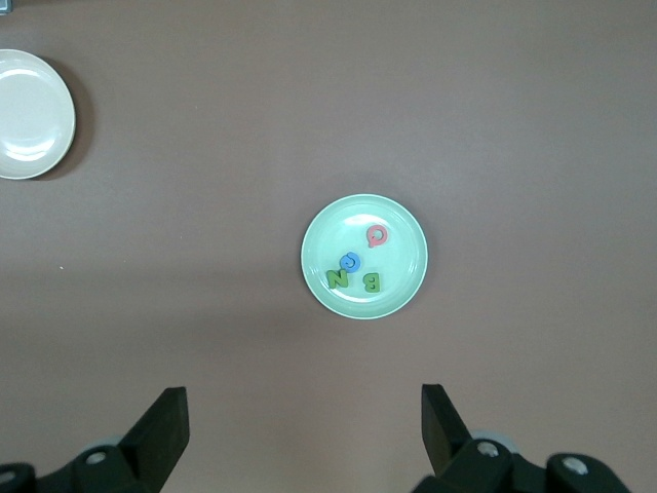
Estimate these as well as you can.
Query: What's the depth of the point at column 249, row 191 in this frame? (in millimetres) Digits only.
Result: 644
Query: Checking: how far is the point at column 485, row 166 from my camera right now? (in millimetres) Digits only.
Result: 629
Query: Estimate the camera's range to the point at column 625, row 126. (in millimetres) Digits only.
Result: 616
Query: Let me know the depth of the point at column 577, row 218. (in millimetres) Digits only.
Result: 631
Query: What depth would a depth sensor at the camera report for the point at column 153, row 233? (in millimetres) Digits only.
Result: 654
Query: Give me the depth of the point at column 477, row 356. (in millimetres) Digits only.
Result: 656
